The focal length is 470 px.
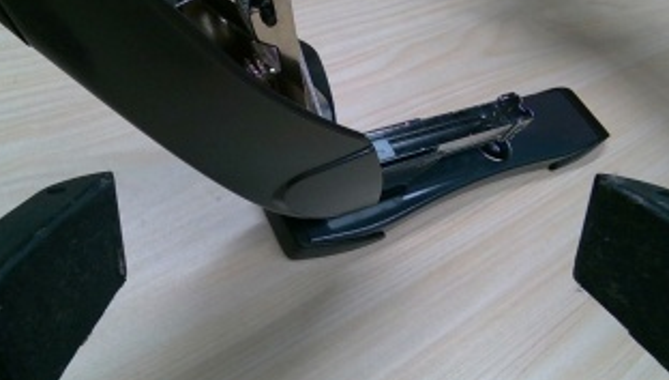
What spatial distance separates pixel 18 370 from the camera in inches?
2.41

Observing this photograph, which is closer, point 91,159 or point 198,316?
point 198,316

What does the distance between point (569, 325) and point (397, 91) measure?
163 mm

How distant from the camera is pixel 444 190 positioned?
24.6 centimetres

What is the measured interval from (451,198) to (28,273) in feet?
0.74

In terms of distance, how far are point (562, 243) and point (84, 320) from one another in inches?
10.07

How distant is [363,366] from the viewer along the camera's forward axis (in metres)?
0.20

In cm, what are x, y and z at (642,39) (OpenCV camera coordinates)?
(26.9, -13.2, 41.5)

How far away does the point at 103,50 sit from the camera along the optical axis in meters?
0.08

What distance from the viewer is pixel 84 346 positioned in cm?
17.2

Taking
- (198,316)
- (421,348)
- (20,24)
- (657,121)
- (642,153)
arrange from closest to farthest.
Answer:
(20,24) < (198,316) < (421,348) < (642,153) < (657,121)

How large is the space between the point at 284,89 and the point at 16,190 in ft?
0.47

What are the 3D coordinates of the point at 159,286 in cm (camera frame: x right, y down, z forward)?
(-7.3, 4.1, 19.2)

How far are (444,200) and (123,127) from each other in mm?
171

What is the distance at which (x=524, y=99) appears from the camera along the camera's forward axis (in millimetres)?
302

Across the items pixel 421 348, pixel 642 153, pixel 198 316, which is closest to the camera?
pixel 198 316

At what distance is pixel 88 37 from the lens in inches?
2.88

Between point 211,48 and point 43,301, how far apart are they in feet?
0.17

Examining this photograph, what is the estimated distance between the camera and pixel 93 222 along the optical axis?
8.1 cm

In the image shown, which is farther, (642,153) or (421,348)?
(642,153)

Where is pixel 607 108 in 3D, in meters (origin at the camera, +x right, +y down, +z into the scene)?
(0.201, -0.060, 0.348)

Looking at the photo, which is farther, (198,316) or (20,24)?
(198,316)

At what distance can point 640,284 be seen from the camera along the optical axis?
0.08 meters
